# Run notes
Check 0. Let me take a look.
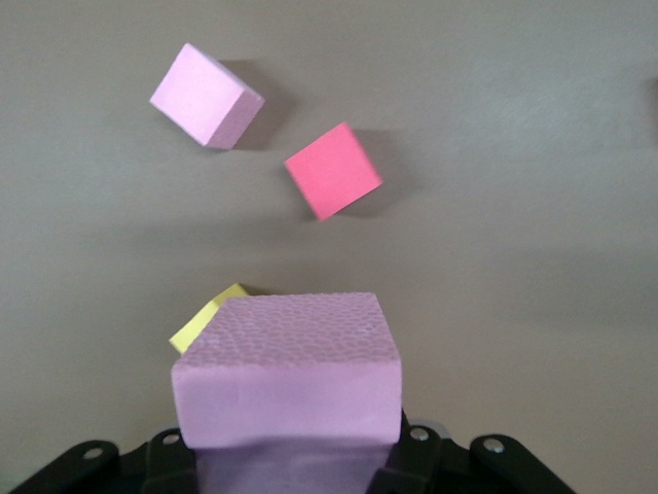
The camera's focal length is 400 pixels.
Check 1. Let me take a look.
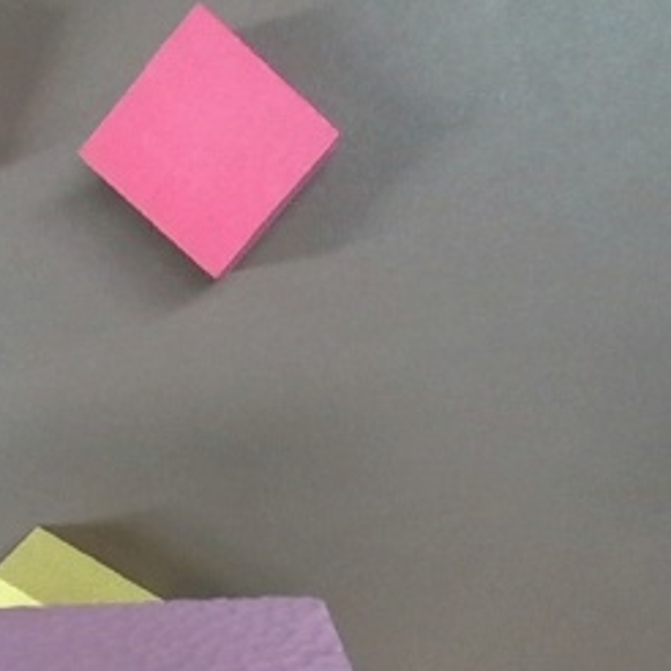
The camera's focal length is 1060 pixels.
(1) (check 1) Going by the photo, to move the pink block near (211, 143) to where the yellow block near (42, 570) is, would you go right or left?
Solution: left
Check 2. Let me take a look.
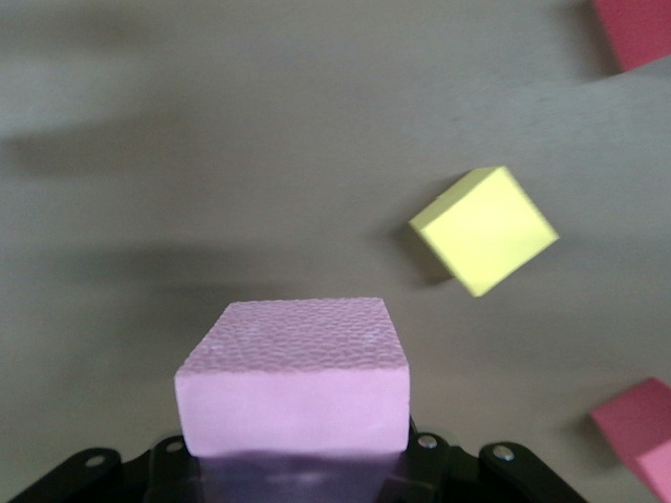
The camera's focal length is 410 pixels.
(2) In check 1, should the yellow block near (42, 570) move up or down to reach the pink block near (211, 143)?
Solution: up
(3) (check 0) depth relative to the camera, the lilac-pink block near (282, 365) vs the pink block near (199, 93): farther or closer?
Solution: closer
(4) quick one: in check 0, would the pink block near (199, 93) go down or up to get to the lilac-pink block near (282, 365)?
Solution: down
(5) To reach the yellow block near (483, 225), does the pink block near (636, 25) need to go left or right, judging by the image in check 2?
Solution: left
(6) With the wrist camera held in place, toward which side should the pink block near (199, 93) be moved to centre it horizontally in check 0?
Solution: right
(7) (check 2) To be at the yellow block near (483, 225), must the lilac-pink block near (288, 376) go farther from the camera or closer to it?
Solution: farther
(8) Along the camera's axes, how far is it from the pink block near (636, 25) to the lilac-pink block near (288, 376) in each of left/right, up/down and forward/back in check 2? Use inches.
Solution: 8.4 left, 7.2 down, 6.8 back
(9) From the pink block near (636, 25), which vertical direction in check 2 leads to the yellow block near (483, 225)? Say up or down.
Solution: down
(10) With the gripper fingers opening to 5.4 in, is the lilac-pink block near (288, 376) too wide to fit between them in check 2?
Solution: No
